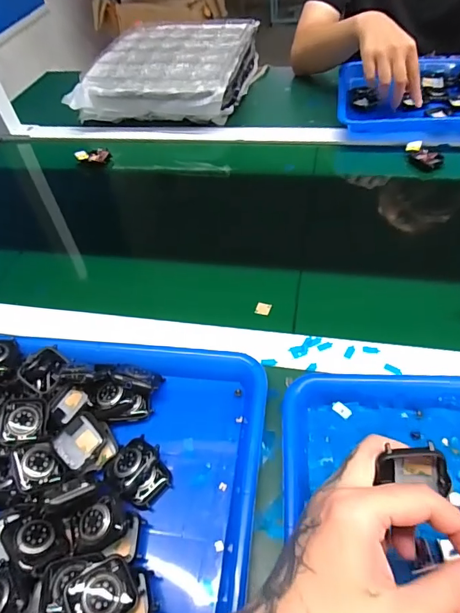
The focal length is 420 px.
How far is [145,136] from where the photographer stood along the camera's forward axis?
741 mm

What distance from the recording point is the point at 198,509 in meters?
0.33

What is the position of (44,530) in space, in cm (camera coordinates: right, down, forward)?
(-13.5, 16.4, 30.6)

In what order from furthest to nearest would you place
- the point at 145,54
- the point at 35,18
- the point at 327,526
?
the point at 35,18, the point at 145,54, the point at 327,526

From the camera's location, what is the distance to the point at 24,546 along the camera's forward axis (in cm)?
29.5

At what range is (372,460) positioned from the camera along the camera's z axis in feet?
0.78

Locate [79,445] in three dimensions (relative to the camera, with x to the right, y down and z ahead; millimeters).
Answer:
(-127, 118, 353)

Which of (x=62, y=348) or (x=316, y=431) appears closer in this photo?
(x=316, y=431)

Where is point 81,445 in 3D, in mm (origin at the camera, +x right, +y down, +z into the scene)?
(-126, 118, 354)

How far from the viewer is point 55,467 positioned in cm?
33.7

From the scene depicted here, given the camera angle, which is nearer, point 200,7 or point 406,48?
point 406,48

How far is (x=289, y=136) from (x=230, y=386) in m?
0.48

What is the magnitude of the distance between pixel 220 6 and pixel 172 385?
181.8cm

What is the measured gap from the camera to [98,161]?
0.69m

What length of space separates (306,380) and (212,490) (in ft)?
0.40

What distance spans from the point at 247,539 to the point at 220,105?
0.65 metres

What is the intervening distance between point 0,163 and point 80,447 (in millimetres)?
673

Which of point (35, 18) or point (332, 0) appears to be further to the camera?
point (35, 18)

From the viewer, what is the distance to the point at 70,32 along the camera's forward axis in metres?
1.72

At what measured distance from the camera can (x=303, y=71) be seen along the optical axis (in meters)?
0.83

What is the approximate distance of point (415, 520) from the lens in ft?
0.68

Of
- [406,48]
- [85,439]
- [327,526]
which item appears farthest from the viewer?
[406,48]

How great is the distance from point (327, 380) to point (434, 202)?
757 mm
